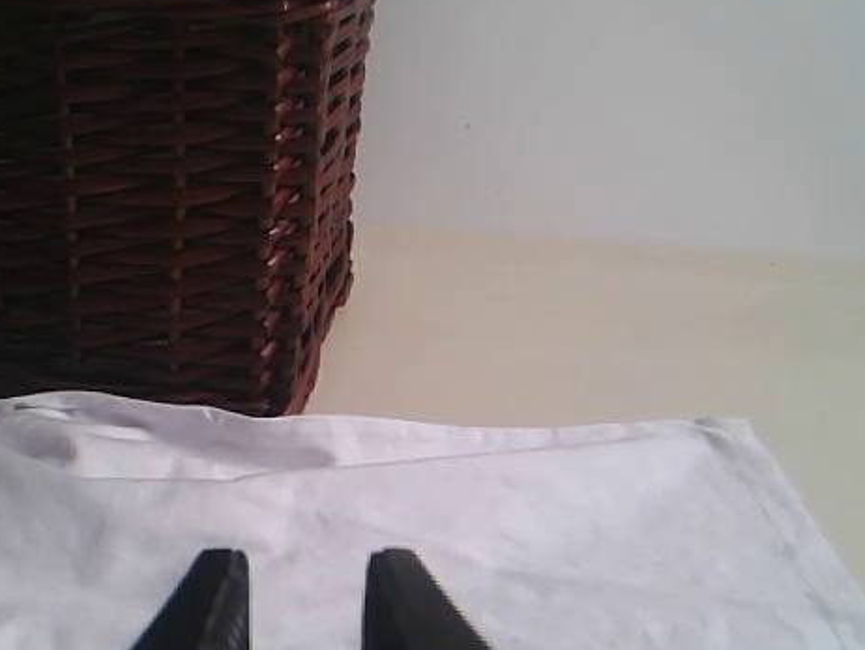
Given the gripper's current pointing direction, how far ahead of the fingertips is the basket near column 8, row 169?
About 264 millimetres
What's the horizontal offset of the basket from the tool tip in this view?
113 millimetres to the left
